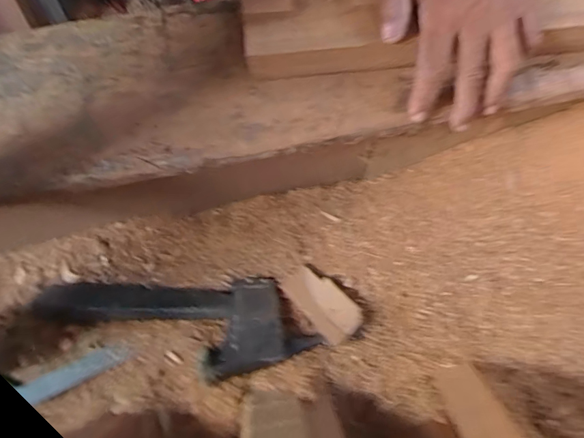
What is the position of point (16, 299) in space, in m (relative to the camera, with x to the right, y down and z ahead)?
(-0.389, 0.113, 0.584)

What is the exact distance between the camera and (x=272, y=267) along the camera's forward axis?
55.5 centimetres

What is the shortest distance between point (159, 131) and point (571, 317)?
45.4 centimetres

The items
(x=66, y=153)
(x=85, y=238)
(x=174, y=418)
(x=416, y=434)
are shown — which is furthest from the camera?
(x=85, y=238)

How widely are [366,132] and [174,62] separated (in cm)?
19.7

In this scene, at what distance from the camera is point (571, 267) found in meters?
0.446

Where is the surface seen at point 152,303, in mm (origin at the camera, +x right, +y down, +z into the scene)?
(-179, 108, 532)

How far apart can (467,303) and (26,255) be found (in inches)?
24.14

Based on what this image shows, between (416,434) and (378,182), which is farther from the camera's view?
(378,182)

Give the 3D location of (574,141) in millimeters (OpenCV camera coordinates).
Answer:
(306, -84, 448)

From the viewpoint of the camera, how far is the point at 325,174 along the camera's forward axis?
54.3 cm

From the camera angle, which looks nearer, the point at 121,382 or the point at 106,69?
the point at 106,69

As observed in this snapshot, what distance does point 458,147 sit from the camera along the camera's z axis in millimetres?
497

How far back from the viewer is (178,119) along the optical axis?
1.261 ft

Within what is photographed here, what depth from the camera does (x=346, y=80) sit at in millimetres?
383

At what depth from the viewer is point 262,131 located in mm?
380

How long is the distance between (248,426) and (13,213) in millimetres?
443

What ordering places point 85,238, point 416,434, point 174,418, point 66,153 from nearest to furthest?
point 66,153
point 416,434
point 174,418
point 85,238

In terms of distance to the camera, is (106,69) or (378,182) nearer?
(106,69)

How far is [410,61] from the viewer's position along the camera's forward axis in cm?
39.1

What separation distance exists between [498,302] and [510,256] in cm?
5.4

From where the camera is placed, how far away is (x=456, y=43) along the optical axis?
0.347 m

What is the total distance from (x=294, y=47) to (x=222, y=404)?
0.412m
